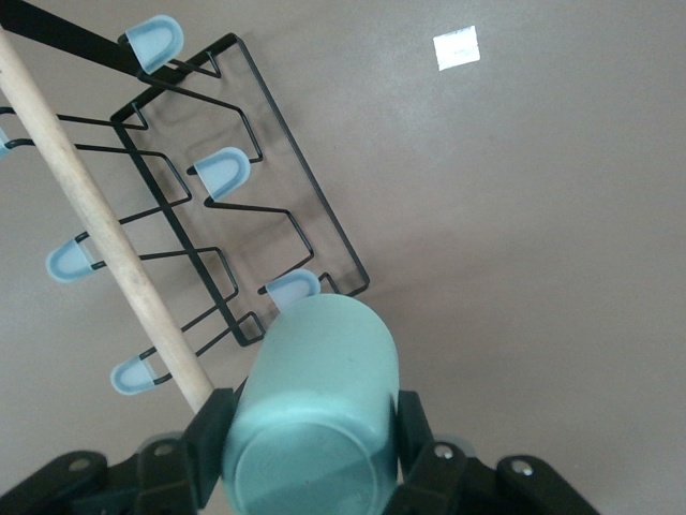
* **green cup visible:** 1
* **depth of pixel column 272, row 208:** 34.6 centimetres
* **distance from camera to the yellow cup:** no yellow cup visible
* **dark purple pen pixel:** no dark purple pen visible
* **measured depth of the holder at column 258, row 205:** 35.2 centimetres
